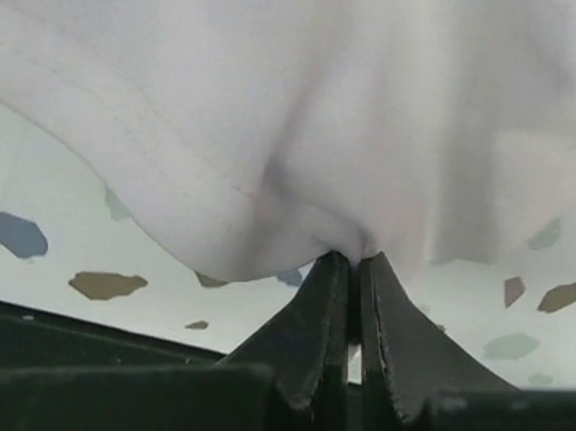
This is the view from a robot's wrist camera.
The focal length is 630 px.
Tell me the distance between the spot at pixel (320,364) and the spot at pixel (270,327). [inches]
0.7 inches.
Determine whether the spot at pixel (320,364) is positioned farther from the camera than the spot at pixel (164,415).
Yes.
distance from camera to the spot at pixel (82,226), in inches?
6.5 inches.
